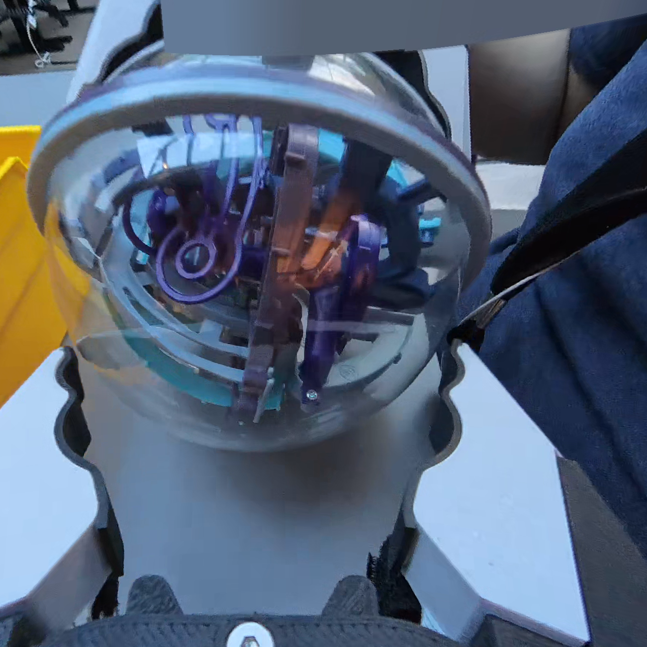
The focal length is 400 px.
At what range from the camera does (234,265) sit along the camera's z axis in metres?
0.11

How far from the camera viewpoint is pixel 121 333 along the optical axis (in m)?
0.11

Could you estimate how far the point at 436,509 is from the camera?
0.07 m

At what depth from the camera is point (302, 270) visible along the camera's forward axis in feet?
0.36

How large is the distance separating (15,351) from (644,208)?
0.28 meters

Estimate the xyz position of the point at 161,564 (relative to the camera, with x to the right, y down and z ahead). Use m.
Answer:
(-0.071, 0.106, 0.156)

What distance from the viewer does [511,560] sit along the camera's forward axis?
2.56 inches

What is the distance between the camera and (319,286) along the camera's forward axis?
112mm

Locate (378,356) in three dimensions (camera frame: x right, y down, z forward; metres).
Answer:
(0.016, 0.011, 0.129)

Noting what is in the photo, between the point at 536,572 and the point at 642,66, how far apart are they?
0.24 meters

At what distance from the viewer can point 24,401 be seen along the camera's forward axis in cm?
8.7

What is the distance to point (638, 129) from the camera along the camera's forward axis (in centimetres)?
20.7

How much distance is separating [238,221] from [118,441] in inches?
6.09

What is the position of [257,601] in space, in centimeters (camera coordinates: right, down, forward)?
(-2.7, 11.4, 15.0)

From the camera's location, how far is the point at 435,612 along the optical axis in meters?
0.07
